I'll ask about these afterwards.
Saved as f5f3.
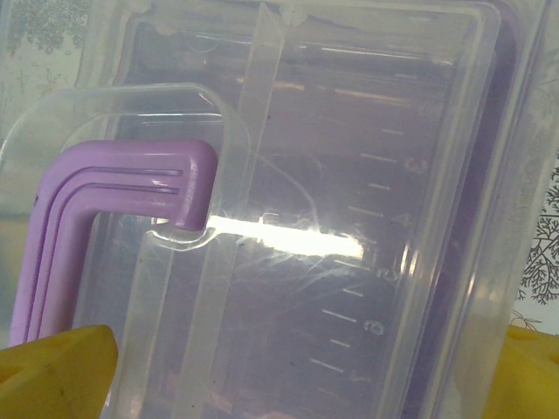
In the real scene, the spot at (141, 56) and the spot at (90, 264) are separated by 6.0 inches, point to point.
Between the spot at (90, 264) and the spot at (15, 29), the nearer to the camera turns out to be the spot at (90, 264).
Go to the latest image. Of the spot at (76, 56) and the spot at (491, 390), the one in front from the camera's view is the spot at (491, 390).
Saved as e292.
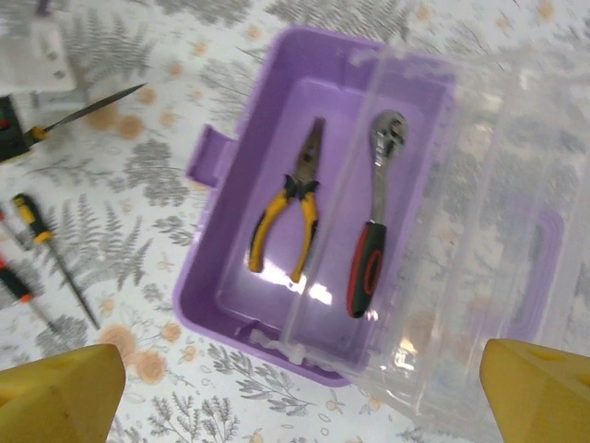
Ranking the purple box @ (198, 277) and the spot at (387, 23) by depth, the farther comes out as the spot at (387, 23).
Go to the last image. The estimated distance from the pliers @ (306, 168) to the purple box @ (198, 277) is 5.5 inches.
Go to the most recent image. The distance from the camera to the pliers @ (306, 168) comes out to 13.6 inches.
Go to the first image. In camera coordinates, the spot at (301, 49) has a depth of 5.4 inches.
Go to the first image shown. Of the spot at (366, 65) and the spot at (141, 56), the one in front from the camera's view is the spot at (366, 65).
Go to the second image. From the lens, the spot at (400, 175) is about 13.4 inches away.
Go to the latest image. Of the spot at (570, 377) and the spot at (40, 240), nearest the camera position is the spot at (570, 377).
